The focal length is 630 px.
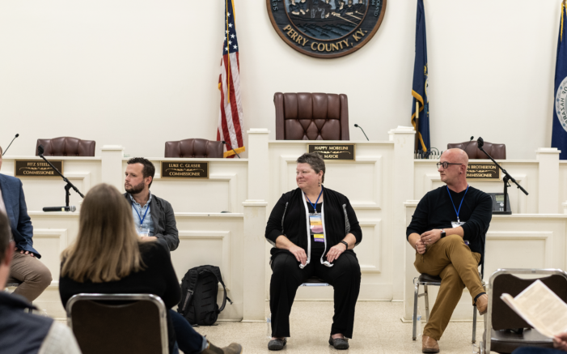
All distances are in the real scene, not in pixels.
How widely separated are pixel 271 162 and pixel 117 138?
3042 millimetres

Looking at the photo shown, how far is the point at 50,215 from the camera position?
14.6 feet

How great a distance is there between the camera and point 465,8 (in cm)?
762

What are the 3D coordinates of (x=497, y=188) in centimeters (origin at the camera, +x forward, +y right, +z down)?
(540, 186, 10)

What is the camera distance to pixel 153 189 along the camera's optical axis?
5431mm

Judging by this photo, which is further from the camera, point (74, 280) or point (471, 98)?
point (471, 98)

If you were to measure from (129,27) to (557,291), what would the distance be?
6366mm

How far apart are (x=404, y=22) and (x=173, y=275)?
619 centimetres

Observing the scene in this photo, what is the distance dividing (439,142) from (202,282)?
14.3ft

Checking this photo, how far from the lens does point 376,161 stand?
5238 millimetres

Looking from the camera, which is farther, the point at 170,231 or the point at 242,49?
the point at 242,49

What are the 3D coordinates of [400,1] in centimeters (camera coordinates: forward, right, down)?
(765, 143, -214)

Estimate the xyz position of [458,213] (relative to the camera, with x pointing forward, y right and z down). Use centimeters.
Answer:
(400, 112, 23)

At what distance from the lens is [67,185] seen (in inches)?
190

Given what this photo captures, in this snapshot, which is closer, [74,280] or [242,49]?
[74,280]

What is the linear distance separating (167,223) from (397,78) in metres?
4.55

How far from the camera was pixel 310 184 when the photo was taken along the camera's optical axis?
13.2ft

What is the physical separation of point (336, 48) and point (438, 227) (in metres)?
4.11

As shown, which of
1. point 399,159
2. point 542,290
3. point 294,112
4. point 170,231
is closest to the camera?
point 542,290

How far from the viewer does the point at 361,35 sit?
764cm

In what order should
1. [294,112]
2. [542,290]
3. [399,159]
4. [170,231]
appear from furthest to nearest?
[294,112], [399,159], [170,231], [542,290]

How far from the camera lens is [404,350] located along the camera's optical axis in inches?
148

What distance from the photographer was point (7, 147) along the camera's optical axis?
7290 mm
